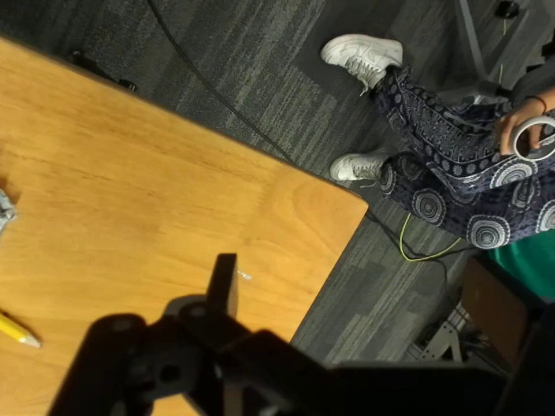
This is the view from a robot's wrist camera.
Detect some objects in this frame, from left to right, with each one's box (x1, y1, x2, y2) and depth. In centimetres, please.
- white sneaker: [321, 34, 403, 95]; 125.4 cm
- white sneaker: [330, 151, 390, 181]; 146.7 cm

